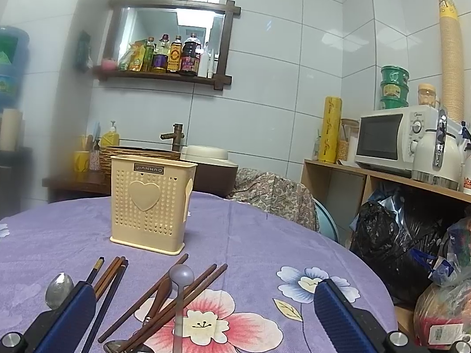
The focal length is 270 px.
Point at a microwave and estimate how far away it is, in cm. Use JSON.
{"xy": [389, 134], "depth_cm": 86.8}
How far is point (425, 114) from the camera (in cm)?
64.9
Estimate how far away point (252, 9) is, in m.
1.30
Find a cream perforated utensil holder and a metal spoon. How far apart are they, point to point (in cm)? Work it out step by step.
Cream perforated utensil holder: at (152, 189), depth ≈ 43.6 cm
Metal spoon: at (62, 285), depth ≈ 27.3 cm
Offset in the image plane ≈ 14.3 cm
Depth offset = 43.6 - 27.3 = 16.3 cm
Total distance = sqrt(offset in the image plane^2 + depth offset^2) = sqrt(14.3^2 + 16.3^2) = 21.7 cm
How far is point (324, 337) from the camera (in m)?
0.27
